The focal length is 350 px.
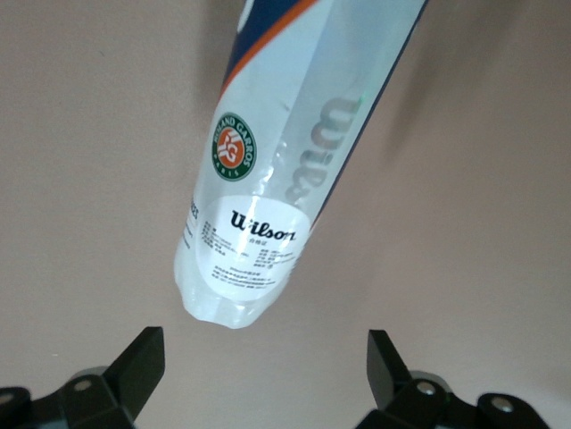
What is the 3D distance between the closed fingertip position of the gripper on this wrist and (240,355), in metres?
0.20

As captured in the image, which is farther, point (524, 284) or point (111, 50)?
point (524, 284)

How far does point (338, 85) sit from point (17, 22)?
181 millimetres

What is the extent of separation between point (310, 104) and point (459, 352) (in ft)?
1.04

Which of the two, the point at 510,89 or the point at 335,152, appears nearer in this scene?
the point at 335,152

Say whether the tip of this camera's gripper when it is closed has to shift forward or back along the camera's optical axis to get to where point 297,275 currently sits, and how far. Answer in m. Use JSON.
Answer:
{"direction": "forward", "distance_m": 0.121}

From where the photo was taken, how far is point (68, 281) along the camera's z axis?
28.9 cm

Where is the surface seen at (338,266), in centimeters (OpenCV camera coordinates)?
(4.1, 3.9, 28.0)

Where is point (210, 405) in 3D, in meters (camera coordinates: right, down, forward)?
(-0.090, 0.215, 0.395)

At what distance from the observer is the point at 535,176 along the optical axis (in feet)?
0.77

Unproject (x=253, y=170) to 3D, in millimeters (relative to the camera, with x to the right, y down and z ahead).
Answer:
(-15, -21, 154)

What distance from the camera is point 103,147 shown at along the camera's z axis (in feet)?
0.73

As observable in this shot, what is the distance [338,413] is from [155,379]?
0.33m

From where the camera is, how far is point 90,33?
0.19 m

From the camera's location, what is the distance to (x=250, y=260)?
0.18 meters

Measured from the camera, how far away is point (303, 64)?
130 mm

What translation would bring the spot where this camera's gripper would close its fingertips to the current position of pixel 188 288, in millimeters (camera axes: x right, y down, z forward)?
(-49, -21, 40)

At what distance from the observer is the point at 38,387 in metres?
0.38

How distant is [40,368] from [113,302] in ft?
0.47

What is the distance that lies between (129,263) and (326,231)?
0.523ft

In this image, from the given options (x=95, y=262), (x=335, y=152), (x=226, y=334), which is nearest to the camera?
(x=335, y=152)

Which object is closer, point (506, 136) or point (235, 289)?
point (235, 289)

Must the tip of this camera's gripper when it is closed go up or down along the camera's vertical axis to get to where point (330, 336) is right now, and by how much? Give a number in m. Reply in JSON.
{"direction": "down", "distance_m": 0.050}

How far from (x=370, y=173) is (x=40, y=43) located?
209 millimetres

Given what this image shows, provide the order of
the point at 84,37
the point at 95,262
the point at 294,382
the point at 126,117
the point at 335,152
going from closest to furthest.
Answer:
the point at 335,152 → the point at 84,37 → the point at 126,117 → the point at 95,262 → the point at 294,382

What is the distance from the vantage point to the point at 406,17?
0.13 m

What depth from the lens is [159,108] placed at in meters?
0.21
